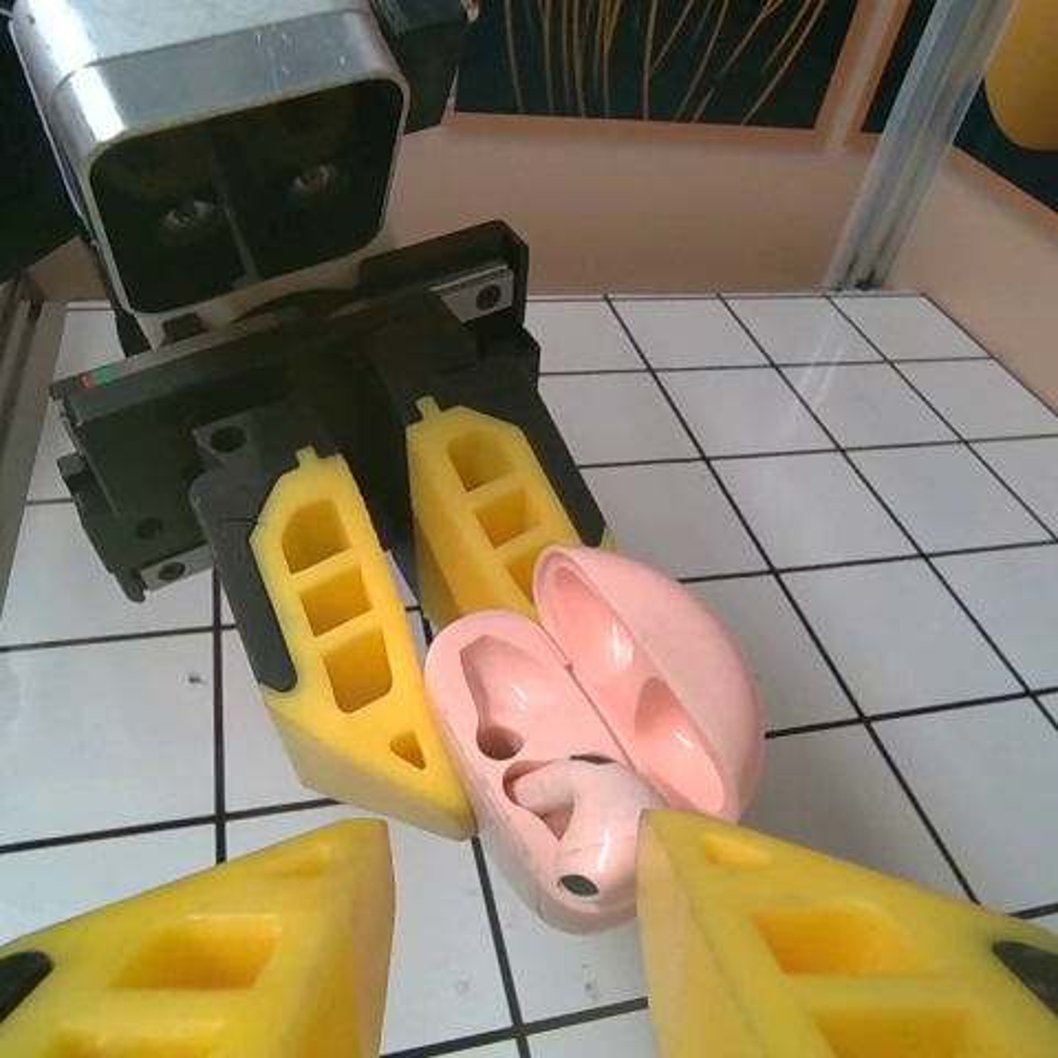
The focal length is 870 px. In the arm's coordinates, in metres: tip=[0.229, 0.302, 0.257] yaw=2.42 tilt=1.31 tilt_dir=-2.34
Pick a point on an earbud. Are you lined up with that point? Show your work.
Earbud: pixel (583, 827)
Where the gripper would land if lowered straight down: below the image
Error right in the image ≈ 0.011 m
Error up in the image ≈ 0.011 m
Image right, in the arm's axes = (cos(yaw), sin(yaw)) = (cos(2.42), sin(2.42)) = (-0.751, 0.661)
Image up, in the arm's axes = (-sin(yaw), cos(yaw)) = (-0.661, -0.751)
Move = error right · image right + error up · image up = 0.011 · (-0.751, 0.661) + 0.011 · (-0.661, -0.751) = (-0.016, -0.001) m
Goal = tip + move = (0.229, 0.302) + (-0.016, -0.001) = (0.213, 0.301) m
Length of the move = √((-0.016)² + (-0.001)²) = 0.016 m
Lined up (within 0.02 m)? 0.016 < 0.02, so yes
